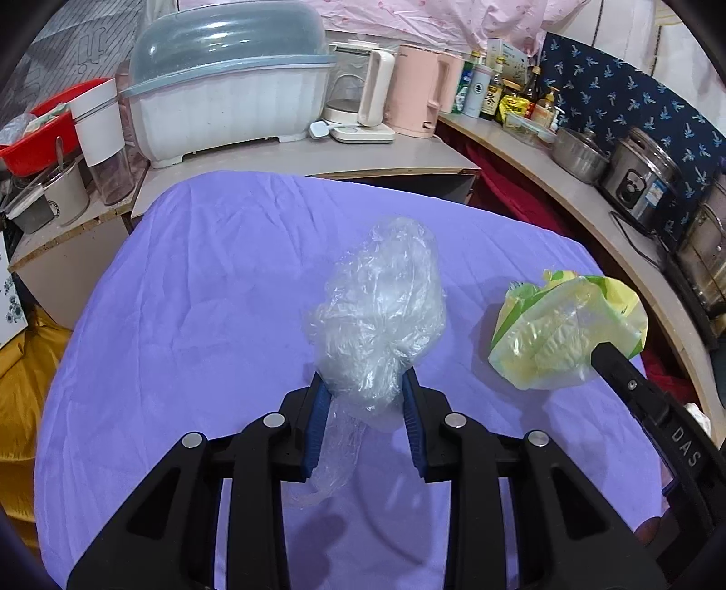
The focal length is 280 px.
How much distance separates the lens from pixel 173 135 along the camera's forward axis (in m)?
0.34

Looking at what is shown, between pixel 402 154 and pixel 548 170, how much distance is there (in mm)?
375

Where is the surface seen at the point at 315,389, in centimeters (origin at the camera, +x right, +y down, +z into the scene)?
(-1.7, 3.4, 9.5)

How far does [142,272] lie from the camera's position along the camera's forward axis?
202mm

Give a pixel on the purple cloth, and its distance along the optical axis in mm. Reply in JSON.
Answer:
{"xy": [191, 295], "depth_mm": 199}

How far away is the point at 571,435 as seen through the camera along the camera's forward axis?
0.562 ft

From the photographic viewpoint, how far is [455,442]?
6.9cm

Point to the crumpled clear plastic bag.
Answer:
(379, 313)

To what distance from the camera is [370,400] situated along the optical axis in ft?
0.35

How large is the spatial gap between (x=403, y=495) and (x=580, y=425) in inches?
7.07

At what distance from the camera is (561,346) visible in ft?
0.45

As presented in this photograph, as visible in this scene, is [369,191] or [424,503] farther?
[369,191]

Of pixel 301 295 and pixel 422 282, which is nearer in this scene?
pixel 422 282

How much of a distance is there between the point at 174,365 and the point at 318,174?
1.164ft

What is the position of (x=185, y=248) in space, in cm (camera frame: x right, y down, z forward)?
(-17.3, -4.5, 22.8)

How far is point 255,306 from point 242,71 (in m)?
0.39

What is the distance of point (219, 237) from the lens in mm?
243

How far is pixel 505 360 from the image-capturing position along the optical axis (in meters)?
0.17

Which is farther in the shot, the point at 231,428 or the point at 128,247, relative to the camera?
the point at 128,247
